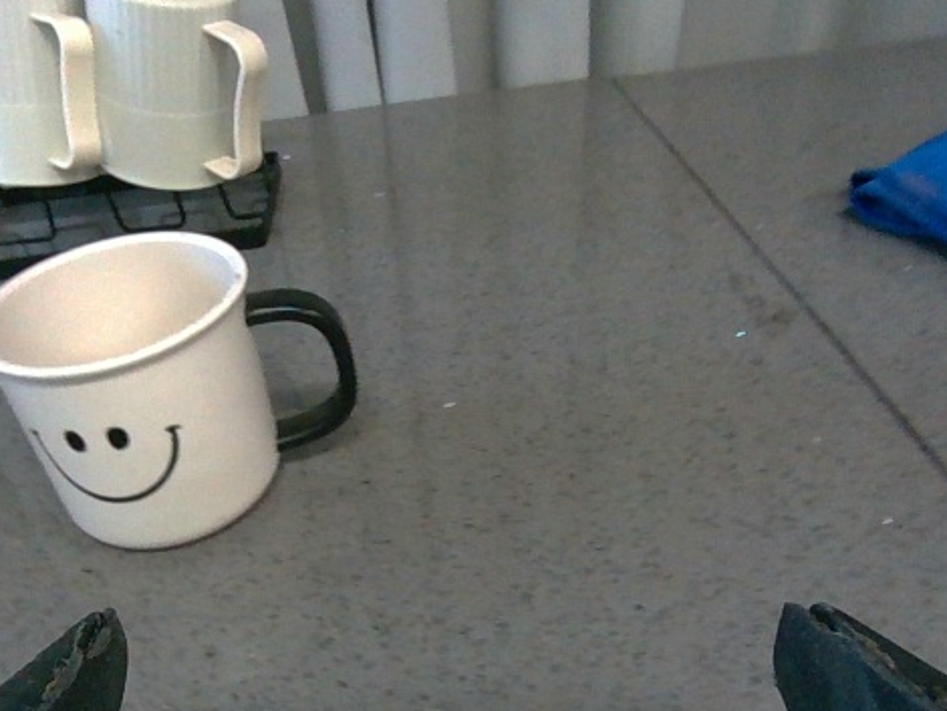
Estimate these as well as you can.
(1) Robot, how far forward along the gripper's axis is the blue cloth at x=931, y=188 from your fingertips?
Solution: 0.313 m
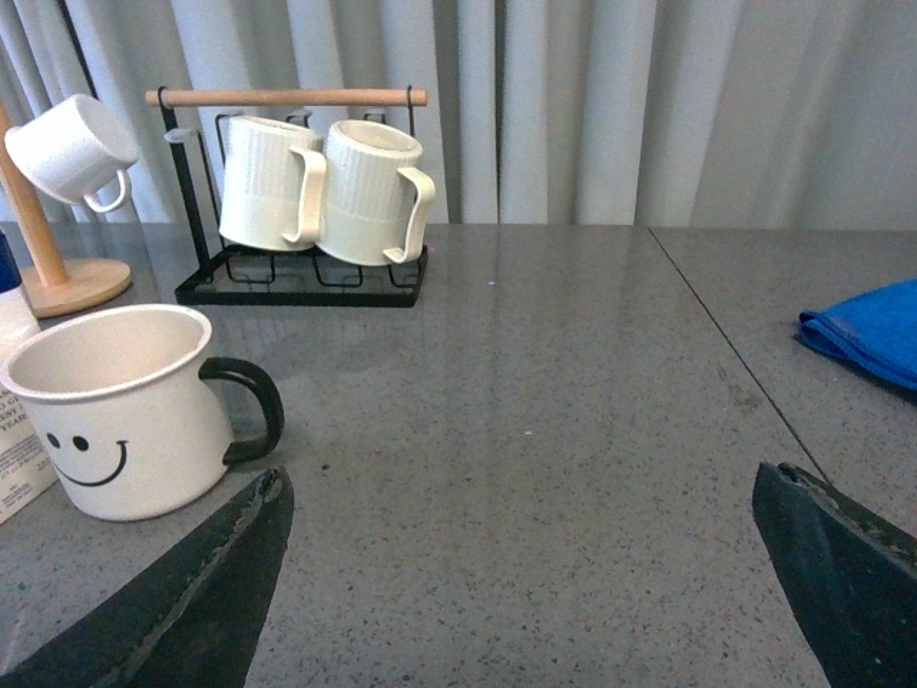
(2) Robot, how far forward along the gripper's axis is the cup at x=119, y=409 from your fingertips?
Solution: 0.125 m
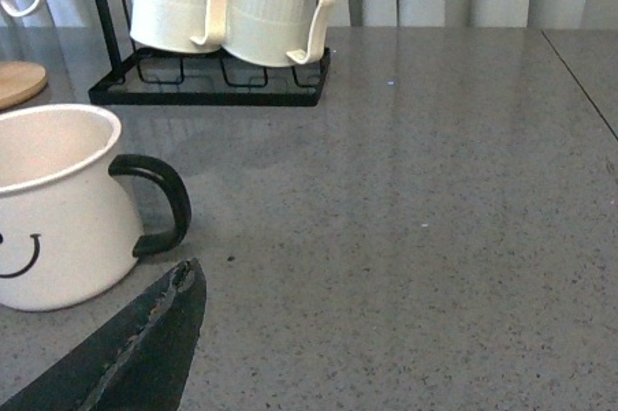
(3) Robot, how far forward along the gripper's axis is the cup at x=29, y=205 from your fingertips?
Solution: 0.124 m
